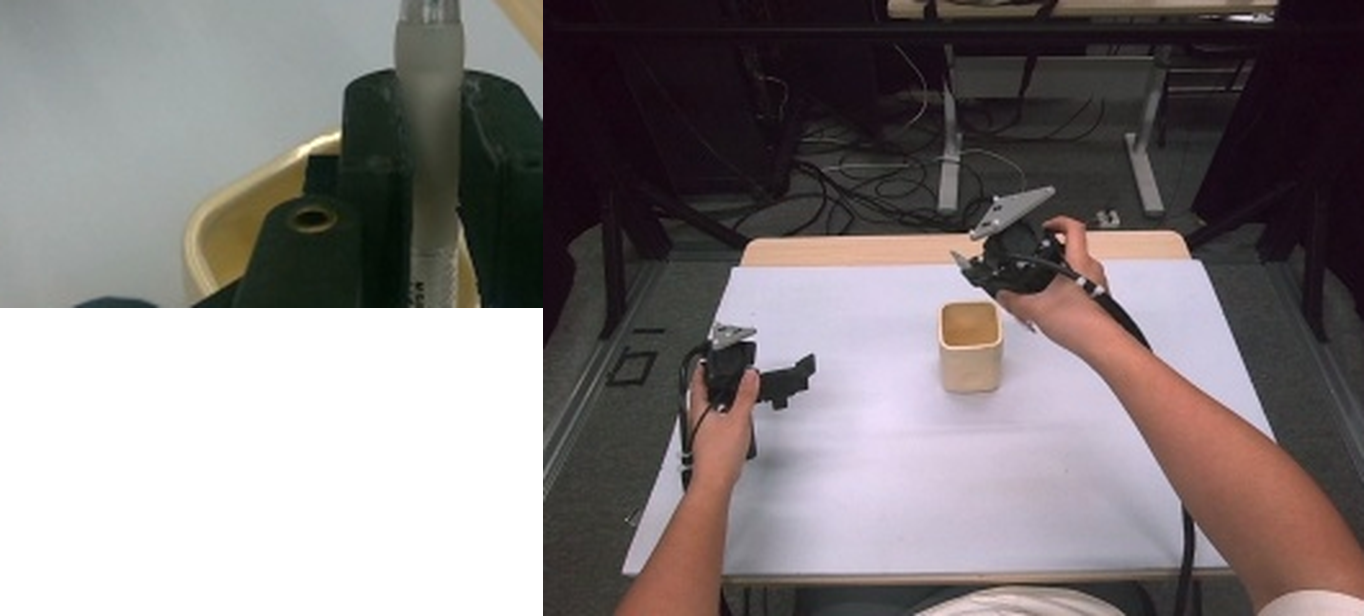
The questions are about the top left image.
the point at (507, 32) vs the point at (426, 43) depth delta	11.7 in.
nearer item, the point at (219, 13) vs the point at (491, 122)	The point at (491, 122).
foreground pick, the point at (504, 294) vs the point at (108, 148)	The point at (504, 294).
